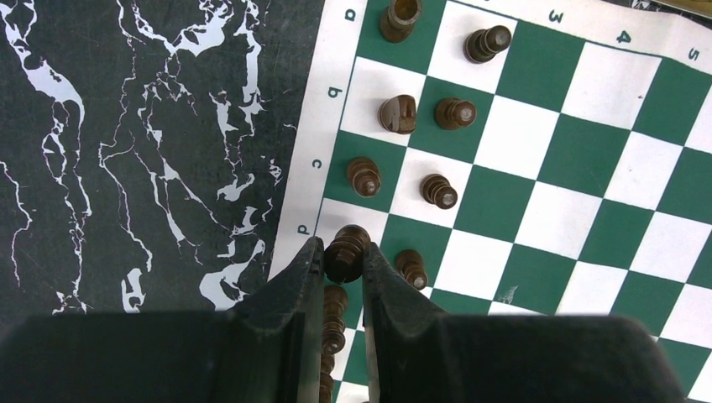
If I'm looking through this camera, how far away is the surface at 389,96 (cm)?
Maybe 18.4 centimeters.
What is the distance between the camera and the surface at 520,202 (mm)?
It's about 199 millimeters away.
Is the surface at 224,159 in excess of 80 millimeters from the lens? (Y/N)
Y.
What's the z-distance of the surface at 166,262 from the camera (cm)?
I'd estimate 20.5 centimeters.
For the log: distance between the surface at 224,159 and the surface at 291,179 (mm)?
That's roughly 37 millimeters.
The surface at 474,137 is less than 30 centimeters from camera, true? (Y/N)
Y.
